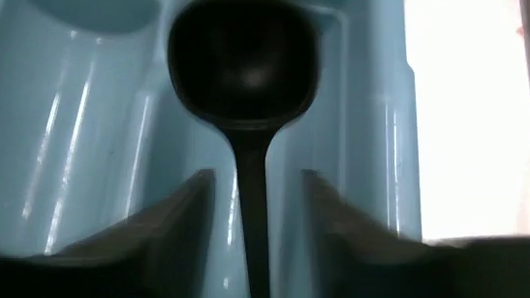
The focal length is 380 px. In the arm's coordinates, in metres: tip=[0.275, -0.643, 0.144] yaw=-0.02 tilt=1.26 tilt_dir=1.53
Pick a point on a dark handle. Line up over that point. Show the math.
Dark handle: pixel (249, 156)
Where the gripper would land: (255, 176)
Offset right in the image ≈ -0.002 m
Offset up in the image ≈ -0.002 m
Image right, in the arm's axes = (cos(yaw), sin(yaw)) = (cos(-0.02), sin(-0.02)) = (1.000, -0.020)
Image up, in the arm's axes = (-sin(yaw), cos(yaw)) = (0.020, 1.000)
Move = offset right × image right + offset up × image up = -0.002 × (1.000, -0.020) + (-0.002) × (0.020, 1.000) = (-0.002, -0.002) m
Target = tip + move = (0.275, -0.643) + (-0.002, -0.002) = (0.273, -0.645) m
Distance to move = √((-0.002)² + (-0.002)²) = 0.003 m
Lined up before the move (within 0.02 m)? 0.003 < 0.02, so yes
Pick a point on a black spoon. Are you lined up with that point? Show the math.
Black spoon: pixel (244, 61)
Where the gripper would land: (255, 176)
Offset right in the image ≈ -0.004 m
Offset up in the image ≈ 0.023 m
Image right, in the arm's axes = (cos(yaw), sin(yaw)) = (cos(-0.02), sin(-0.02)) = (1.000, -0.020)
Image up, in the arm's axes = (-sin(yaw), cos(yaw)) = (0.020, 1.000)
Move = offset right × image right + offset up × image up = -0.004 × (1.000, -0.020) + 0.023 × (0.020, 1.000) = (-0.004, 0.023) m
Target = tip + move = (0.275, -0.643) + (-0.004, 0.023) = (0.271, -0.620) m
Distance to move = √((-0.004)² + 0.023²) = 0.023 m
Lined up (within 0.02 m)? 0.023 ≥ 0.02, so no
